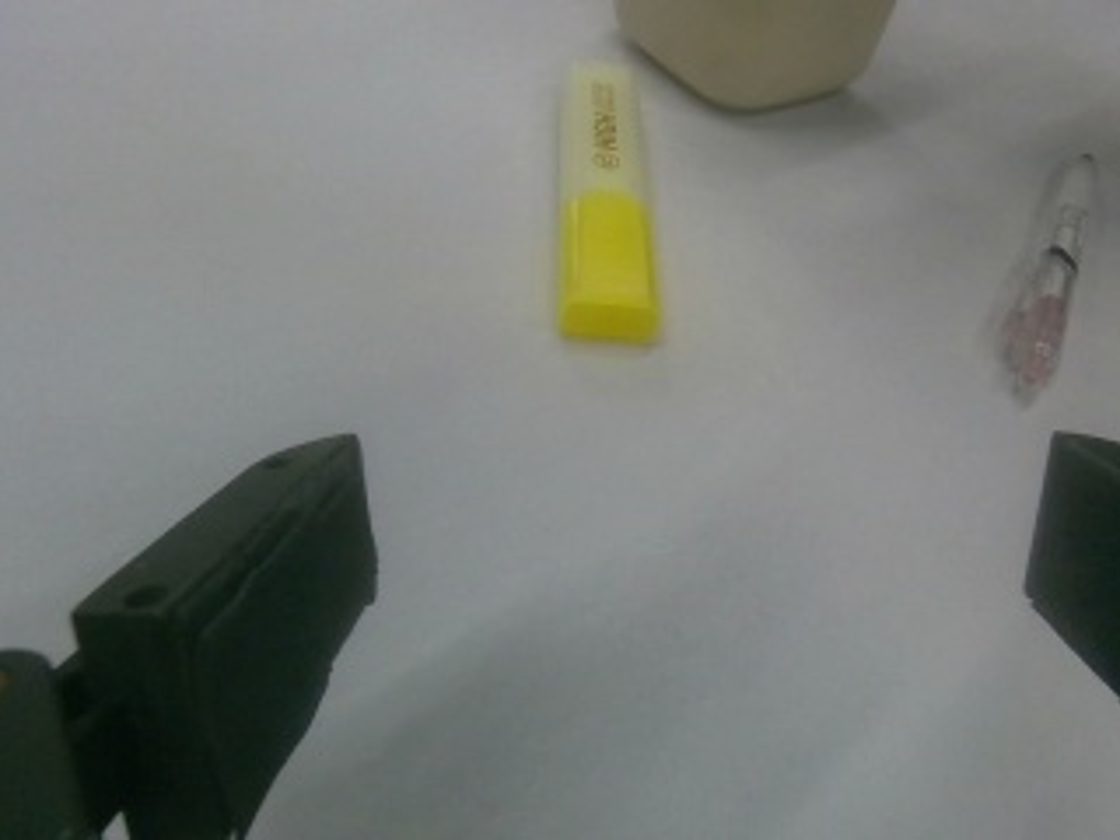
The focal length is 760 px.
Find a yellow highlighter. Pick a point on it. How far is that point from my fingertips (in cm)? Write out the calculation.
Where the fingertips would meet: at (691, 470), depth ≈ 11.4 cm
Yellow highlighter: at (607, 285), depth ≈ 17.8 cm
Forward = object depth - fingertip depth = 17.8 - 11.4 = 6.4 cm
Right of the fingertips ≈ -1.4 cm
Down from the fingertips ≈ -3.9 cm
Distance = sqrt(forward^2 + right^2 + down^2) = sqrt(6.4^2 + (-1.4)^2 + (-3.9)^2) = 7.6 cm
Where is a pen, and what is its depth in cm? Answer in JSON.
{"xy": [1037, 320], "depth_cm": 20.7}
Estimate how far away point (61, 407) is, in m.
0.147
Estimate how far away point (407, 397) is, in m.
0.163
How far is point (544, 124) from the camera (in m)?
0.241
